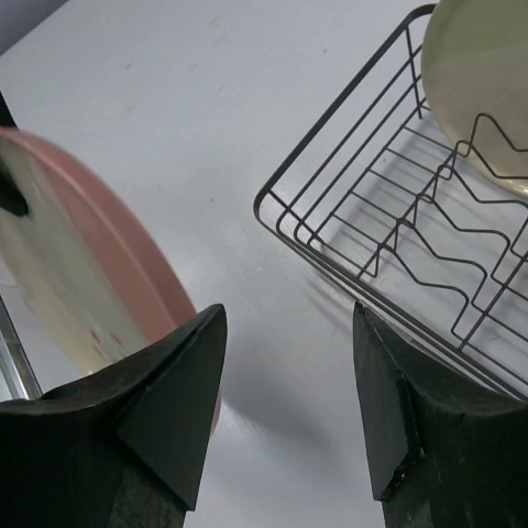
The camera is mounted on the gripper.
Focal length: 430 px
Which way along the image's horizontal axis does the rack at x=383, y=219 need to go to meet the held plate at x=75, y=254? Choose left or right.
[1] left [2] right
1
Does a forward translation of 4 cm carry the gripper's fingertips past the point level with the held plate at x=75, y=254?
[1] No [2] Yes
1
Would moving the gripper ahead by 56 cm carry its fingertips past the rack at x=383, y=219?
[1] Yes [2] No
1
